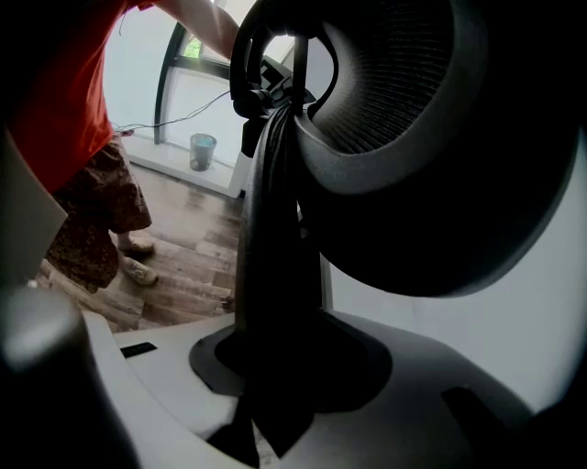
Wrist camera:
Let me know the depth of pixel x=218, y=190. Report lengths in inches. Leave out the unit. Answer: 46.0
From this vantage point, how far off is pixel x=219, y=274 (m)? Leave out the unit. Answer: 0.857
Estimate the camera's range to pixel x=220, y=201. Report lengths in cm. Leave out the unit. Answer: 114.1
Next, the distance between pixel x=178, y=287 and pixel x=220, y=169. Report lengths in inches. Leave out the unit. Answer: 42.7
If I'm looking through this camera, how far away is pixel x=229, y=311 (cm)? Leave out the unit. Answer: 76.8
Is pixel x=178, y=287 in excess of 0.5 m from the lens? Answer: Yep
